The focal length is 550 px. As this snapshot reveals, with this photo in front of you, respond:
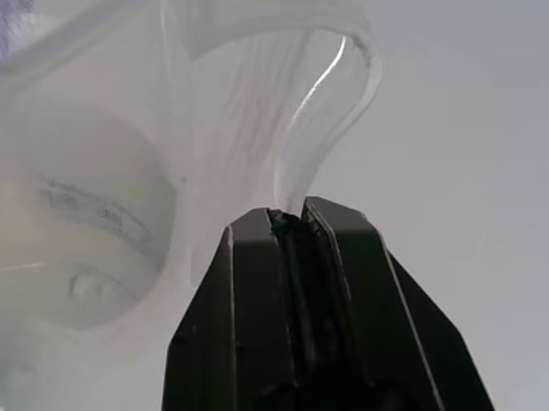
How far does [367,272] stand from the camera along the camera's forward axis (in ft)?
0.23

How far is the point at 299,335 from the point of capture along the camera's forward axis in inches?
2.56

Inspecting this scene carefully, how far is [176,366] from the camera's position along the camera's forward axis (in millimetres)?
61

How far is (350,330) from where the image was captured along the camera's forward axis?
6.3 centimetres

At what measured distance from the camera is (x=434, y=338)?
0.07 metres

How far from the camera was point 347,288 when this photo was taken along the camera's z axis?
6.7cm
